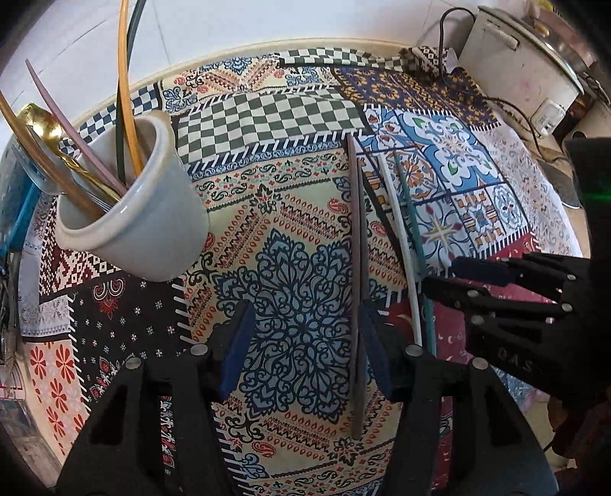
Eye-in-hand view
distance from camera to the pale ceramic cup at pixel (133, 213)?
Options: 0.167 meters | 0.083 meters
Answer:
0.083 meters
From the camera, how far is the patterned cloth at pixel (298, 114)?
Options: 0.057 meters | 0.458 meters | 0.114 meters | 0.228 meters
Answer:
0.228 meters
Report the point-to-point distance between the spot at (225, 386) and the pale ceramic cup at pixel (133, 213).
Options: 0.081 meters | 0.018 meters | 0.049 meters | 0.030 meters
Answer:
0.081 meters
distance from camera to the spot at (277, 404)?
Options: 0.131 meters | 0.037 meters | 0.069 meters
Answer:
0.131 meters
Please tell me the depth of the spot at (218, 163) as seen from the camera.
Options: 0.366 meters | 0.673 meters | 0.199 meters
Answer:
0.199 meters
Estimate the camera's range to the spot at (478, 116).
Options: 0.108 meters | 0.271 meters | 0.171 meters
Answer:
0.271 meters
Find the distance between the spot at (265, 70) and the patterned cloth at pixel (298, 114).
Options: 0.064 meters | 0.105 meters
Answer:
0.105 meters
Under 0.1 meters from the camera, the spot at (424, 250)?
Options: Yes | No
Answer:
No
